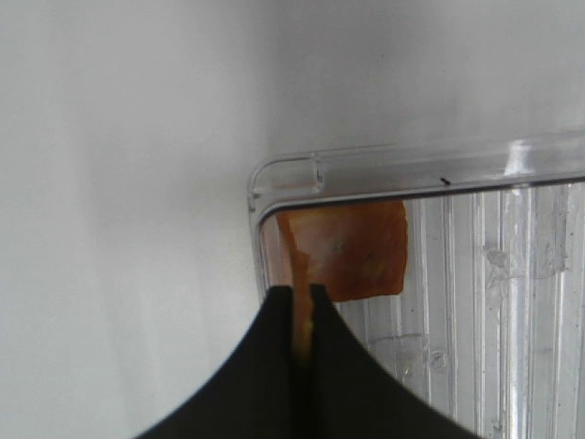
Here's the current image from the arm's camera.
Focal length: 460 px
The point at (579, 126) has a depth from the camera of 7 inches.
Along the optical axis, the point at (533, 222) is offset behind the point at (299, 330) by 3 inches.
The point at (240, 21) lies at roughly 6 inches from the camera.
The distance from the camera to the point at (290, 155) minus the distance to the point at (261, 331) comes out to 3 inches.
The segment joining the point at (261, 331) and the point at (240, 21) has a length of 5 inches.
